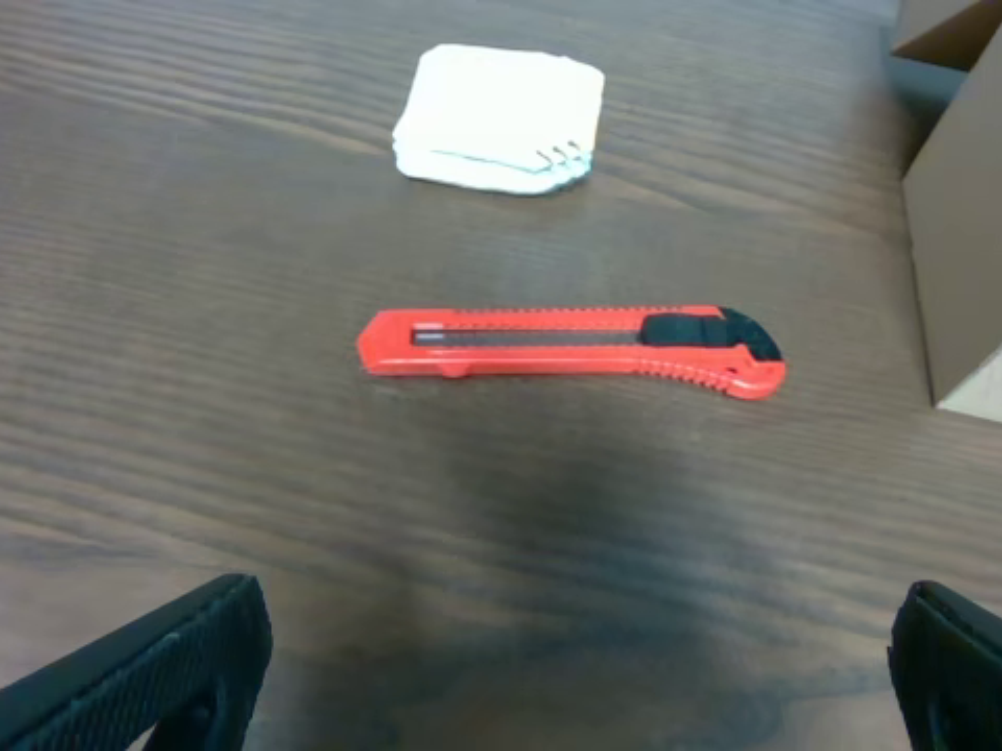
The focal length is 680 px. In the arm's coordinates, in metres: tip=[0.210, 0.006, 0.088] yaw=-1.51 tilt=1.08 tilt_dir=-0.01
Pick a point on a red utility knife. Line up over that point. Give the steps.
Red utility knife: at (704, 345)
Where the gripper would land: (525, 724)
Error right in the image ≈ 0.056 m
Error up in the image ≈ 0.121 m
Image right, in the arm's axes = (cos(yaw), sin(yaw)) = (cos(-1.51), sin(-1.51)) = (0.061, -0.998)
Image up, in the arm's axes = (-sin(yaw), cos(yaw)) = (0.998, 0.061)
Move = error right × image right + error up × image up = 0.056 × (0.061, -0.998) + 0.121 × (0.998, 0.061) = (0.124, -0.049) m
Target = tip + move = (0.210, 0.006) + (0.124, -0.049) = (0.334, -0.043) m
Distance to move = √(0.124² + (-0.049)²) = 0.133 m
Lined up before the move (within 0.02 m)? 0.133 ≥ 0.02, so no
